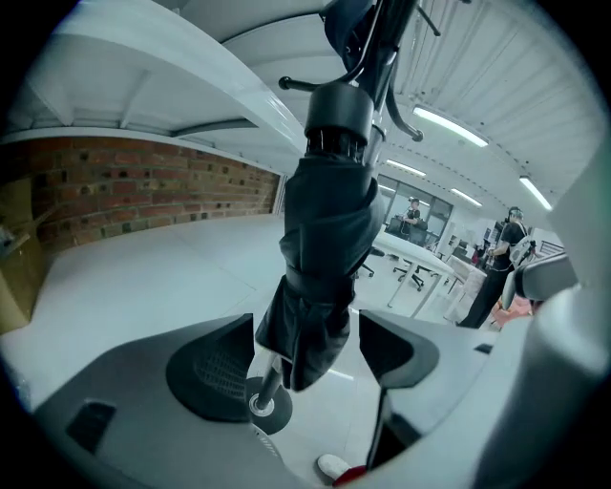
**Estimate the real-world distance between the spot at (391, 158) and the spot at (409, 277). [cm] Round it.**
388 cm

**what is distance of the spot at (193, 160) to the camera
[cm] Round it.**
57 cm

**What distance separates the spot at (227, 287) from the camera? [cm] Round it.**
37 cm

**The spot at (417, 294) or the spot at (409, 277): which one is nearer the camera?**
the spot at (409, 277)

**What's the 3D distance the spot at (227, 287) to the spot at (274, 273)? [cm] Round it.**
18 cm

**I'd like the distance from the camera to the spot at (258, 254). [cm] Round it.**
60 cm

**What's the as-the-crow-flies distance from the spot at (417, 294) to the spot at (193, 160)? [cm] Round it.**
298 cm

